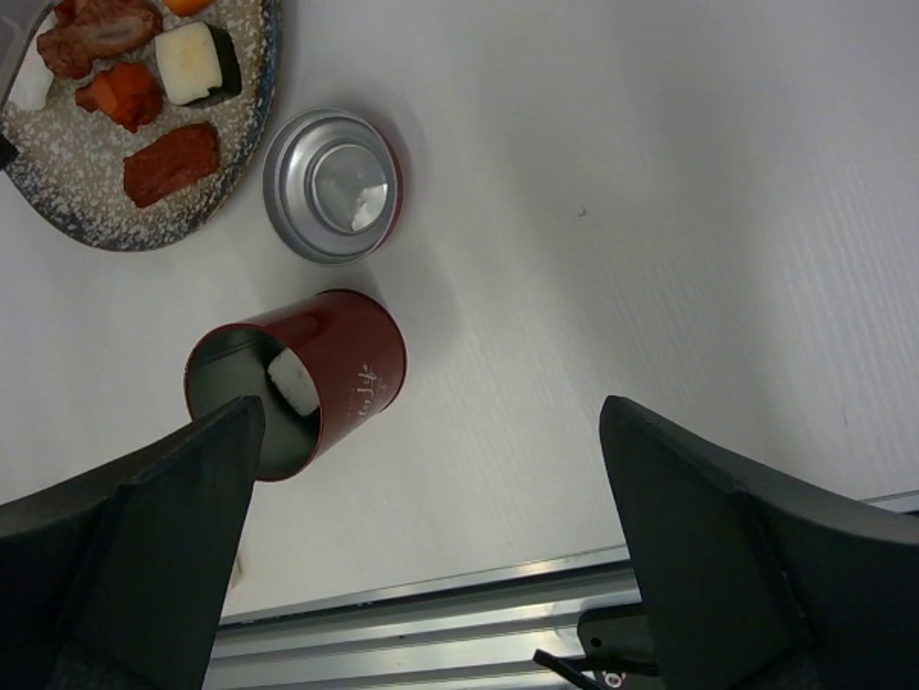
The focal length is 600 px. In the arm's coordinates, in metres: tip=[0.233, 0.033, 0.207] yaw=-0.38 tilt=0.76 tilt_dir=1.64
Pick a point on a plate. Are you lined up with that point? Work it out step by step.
Plate: pixel (66, 171)
Where the gripper would land if it went straight down: (569, 298)
Error right in the picture ≈ -0.361 m
Error up in the picture ≈ 0.078 m
Picture right, in the arm's axes = (cos(yaw), sin(yaw)) = (cos(-0.38), sin(-0.38)) = (0.929, -0.371)
Picture up, in the arm's axes = (-sin(yaw), cos(yaw)) = (0.371, 0.929)
Move = error right * picture right + error up * picture up = -0.361 * (0.929, -0.371) + 0.078 * (0.371, 0.929) = (-0.306, 0.206) m
Goal = tip + move = (0.233, 0.033) + (-0.306, 0.206) = (-0.073, 0.239) m
Distance to move = sqrt((-0.306)^2 + 0.206^2) = 0.369 m
Lined up (within 0.02 m)? 0.369 >= 0.02, so no
